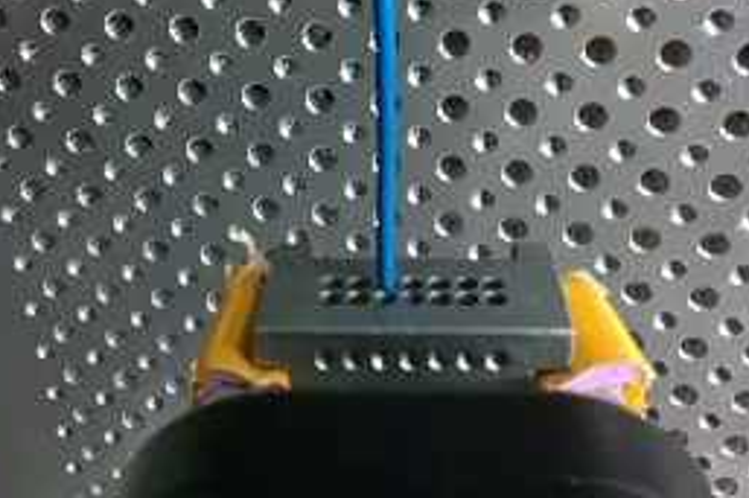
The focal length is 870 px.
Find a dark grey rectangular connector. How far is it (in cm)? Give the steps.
Location: (470, 327)
Opposite edges: (257, 320), (566, 316)
Span in the image = √((566 - 257)² + (320 - 316)²) = 309 px
Real span ≈ 4.0 cm
Distance = focal length × real span / span in the image = 870 × 4.0 / 309 = 11.3 cm
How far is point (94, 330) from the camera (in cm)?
32.3
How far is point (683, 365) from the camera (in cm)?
29.1
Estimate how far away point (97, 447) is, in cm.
35.4
